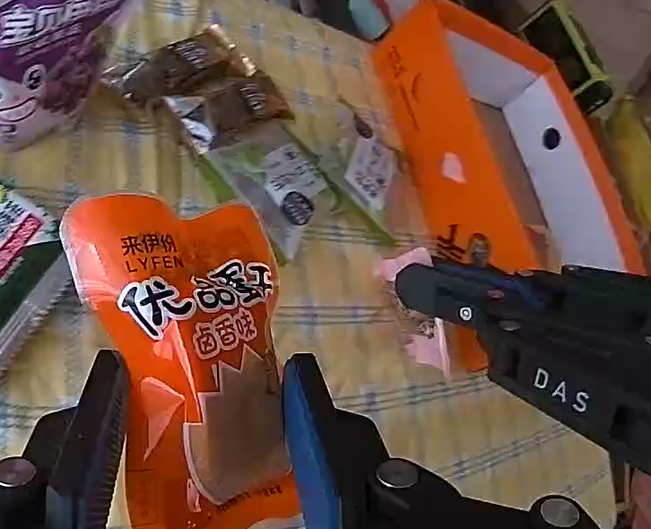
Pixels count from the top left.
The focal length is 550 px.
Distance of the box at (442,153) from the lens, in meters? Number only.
0.341
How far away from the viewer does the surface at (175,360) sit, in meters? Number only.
0.101
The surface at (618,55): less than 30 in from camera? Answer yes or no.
no
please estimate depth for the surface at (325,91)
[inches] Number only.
14.0
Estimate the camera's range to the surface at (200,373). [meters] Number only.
0.103
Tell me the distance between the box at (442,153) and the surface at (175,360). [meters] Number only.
0.275
